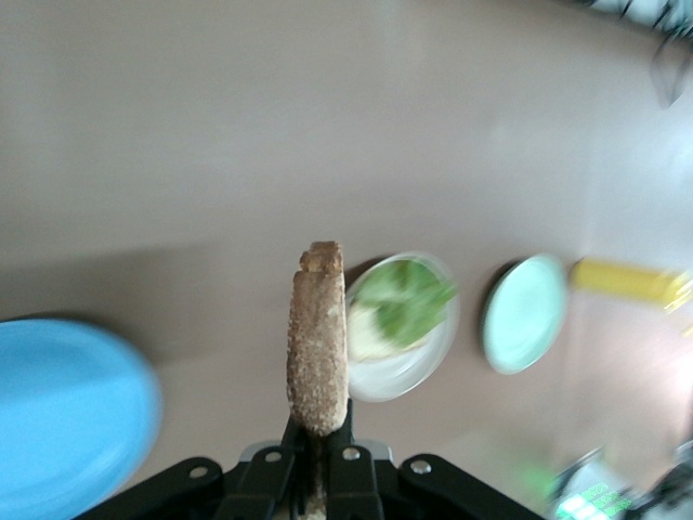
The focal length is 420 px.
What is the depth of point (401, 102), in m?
0.529
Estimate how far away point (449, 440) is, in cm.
70.5
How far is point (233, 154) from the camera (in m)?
0.432
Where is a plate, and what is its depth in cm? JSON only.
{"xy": [527, 302], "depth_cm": 74.7}
